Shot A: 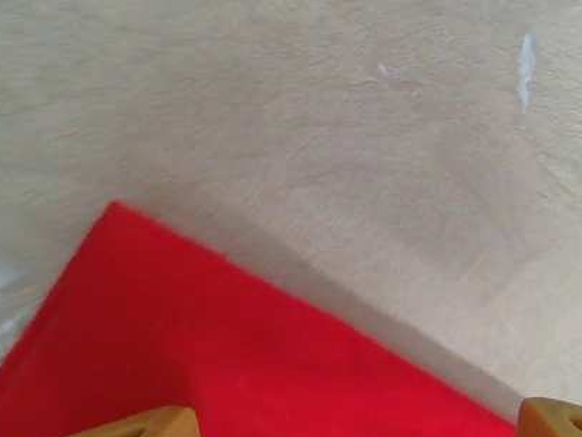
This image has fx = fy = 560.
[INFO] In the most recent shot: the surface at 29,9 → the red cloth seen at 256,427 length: 3.2 inches
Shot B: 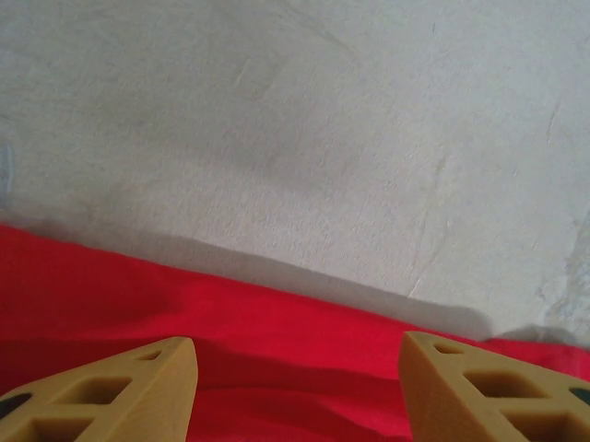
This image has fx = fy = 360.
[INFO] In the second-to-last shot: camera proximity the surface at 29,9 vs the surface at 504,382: the surface at 29,9
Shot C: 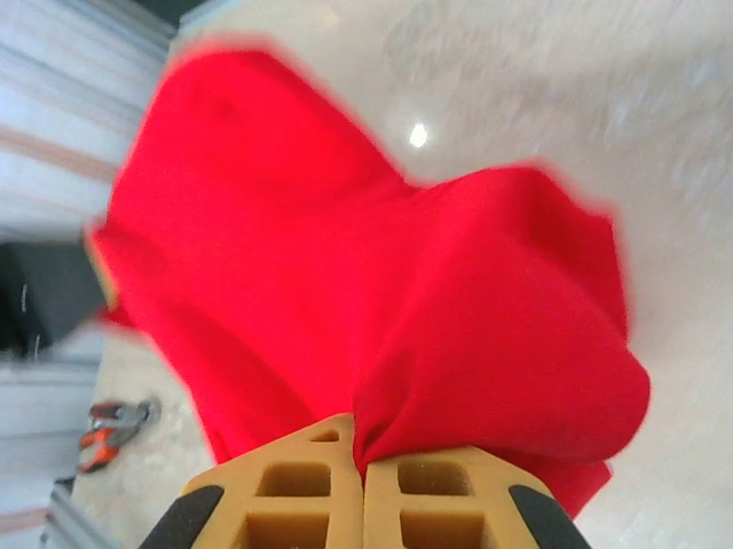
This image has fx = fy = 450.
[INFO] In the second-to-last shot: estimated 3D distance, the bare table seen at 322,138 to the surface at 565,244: 6.8 inches
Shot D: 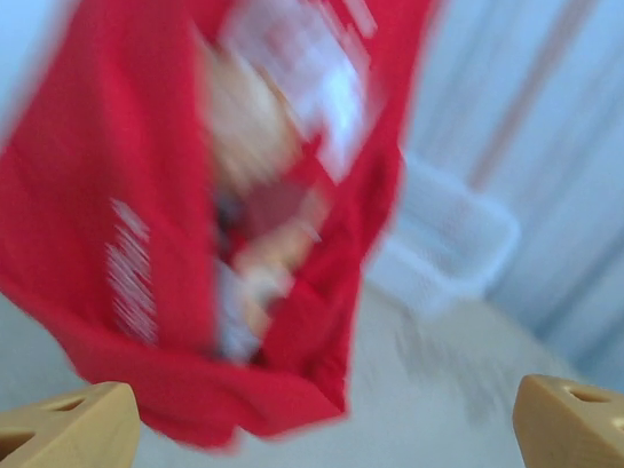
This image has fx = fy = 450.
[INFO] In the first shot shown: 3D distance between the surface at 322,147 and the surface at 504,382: 2.7 inches
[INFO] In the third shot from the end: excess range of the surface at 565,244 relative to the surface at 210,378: 3.4 inches
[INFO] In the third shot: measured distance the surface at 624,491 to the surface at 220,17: 27.8 inches
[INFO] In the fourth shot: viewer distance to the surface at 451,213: 30.1 inches
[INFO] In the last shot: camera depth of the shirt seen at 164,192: 7.4 inches
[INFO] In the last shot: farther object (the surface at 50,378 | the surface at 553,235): the surface at 553,235
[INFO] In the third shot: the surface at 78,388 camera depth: 27.0 inches
